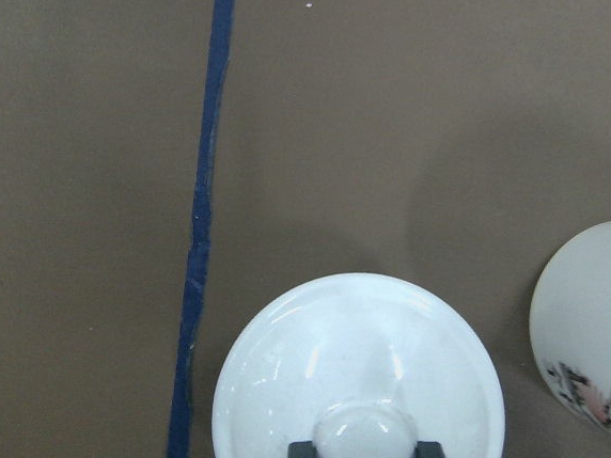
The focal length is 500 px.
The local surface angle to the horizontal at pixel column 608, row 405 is 89 deg.
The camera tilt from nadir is 1 deg.
